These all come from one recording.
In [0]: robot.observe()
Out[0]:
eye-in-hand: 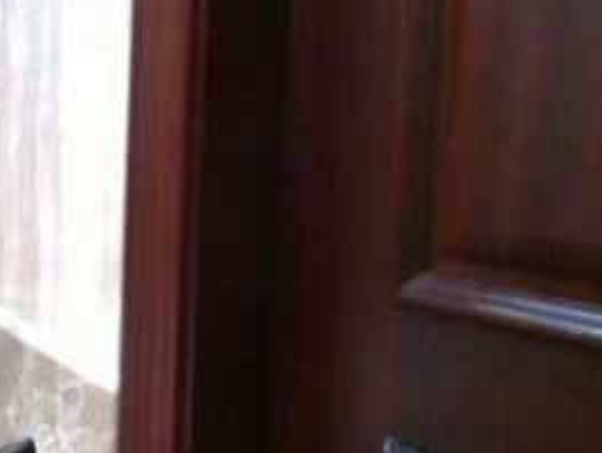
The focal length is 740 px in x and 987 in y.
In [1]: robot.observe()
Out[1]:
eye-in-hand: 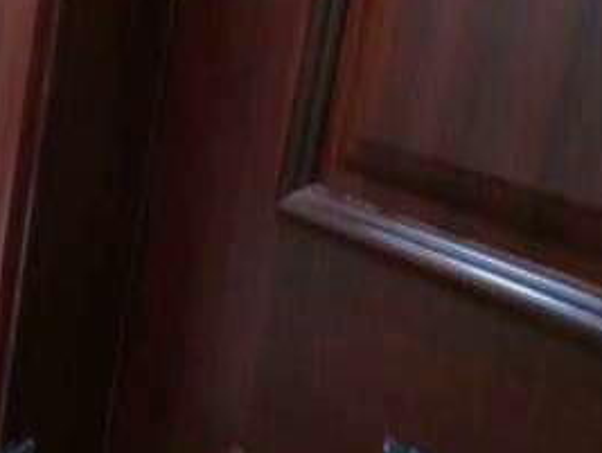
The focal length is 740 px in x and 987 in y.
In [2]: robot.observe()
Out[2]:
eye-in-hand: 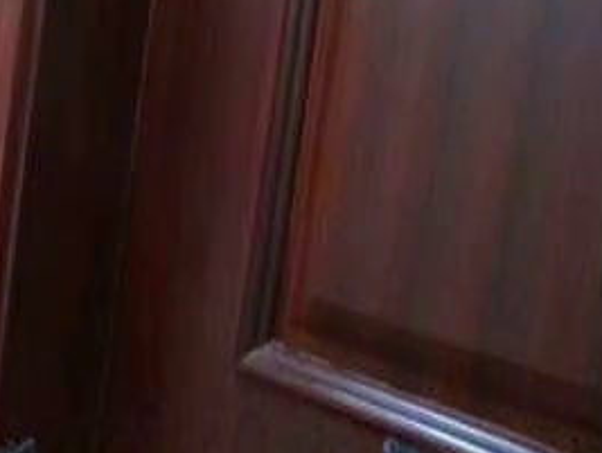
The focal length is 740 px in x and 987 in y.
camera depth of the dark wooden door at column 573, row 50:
15 inches
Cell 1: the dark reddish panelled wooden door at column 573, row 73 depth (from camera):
15 inches
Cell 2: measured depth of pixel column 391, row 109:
17 inches
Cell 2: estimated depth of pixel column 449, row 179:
16 inches
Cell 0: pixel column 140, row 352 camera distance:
24 inches
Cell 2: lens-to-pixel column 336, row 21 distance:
18 inches
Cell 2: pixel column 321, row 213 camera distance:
18 inches
